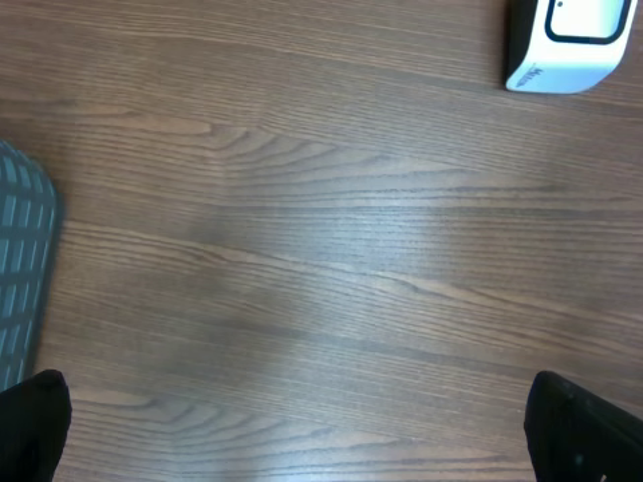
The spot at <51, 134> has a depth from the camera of 430 mm.
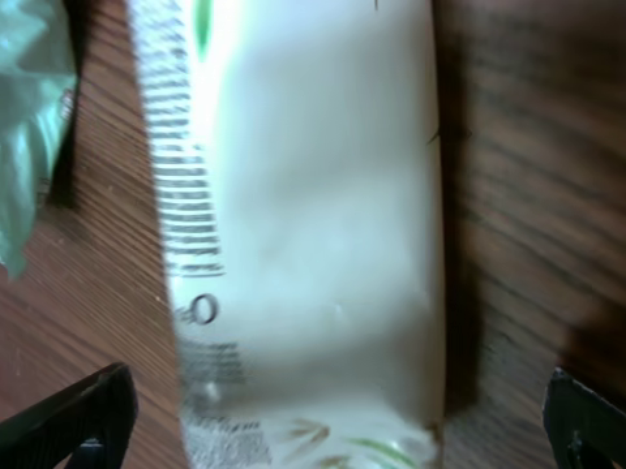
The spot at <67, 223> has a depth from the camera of 184 mm.
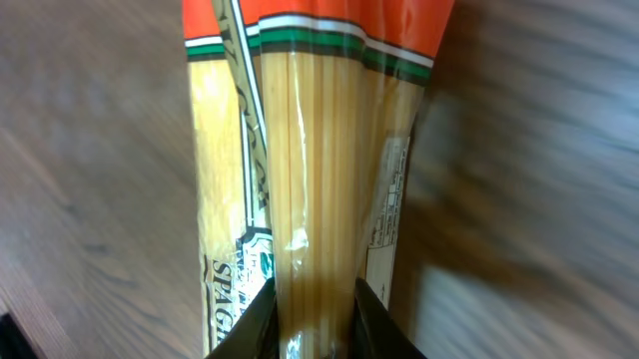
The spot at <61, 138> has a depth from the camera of 191 mm.
